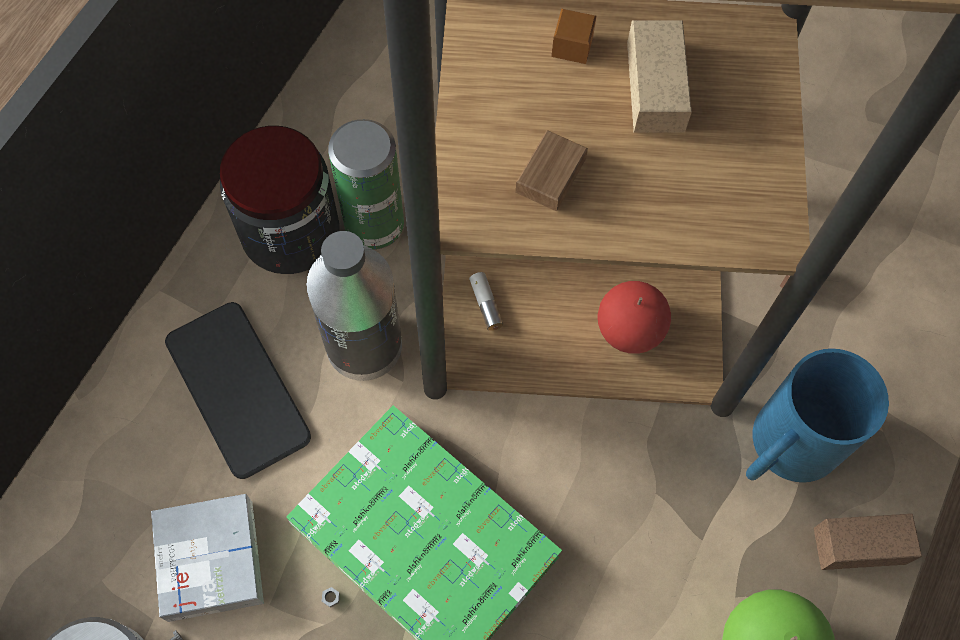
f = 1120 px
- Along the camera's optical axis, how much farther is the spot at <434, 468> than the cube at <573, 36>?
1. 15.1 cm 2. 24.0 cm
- 1
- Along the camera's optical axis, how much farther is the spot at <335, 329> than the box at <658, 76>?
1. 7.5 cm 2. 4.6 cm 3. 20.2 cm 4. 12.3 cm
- 4
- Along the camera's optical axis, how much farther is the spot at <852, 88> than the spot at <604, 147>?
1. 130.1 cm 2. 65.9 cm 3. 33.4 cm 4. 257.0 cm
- 3
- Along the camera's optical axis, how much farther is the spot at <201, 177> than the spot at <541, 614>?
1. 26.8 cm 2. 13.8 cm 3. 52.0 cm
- 1
